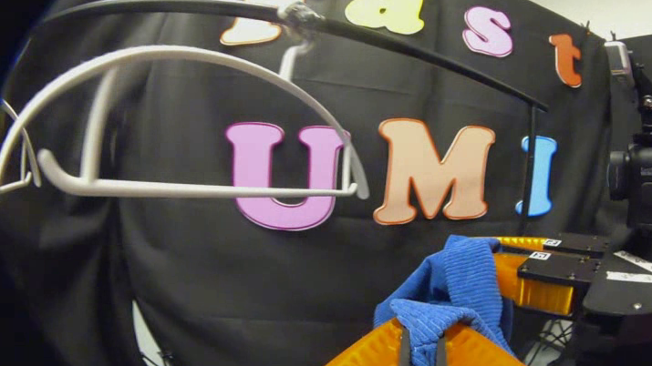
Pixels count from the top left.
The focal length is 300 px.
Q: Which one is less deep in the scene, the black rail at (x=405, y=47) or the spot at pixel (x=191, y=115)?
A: Pretty sure it's the black rail at (x=405, y=47).
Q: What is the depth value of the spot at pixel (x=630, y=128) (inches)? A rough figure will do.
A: The spot at pixel (x=630, y=128) sits about 21 inches away.
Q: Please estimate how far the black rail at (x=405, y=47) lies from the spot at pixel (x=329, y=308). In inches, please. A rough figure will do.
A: Around 29 inches, point to point.
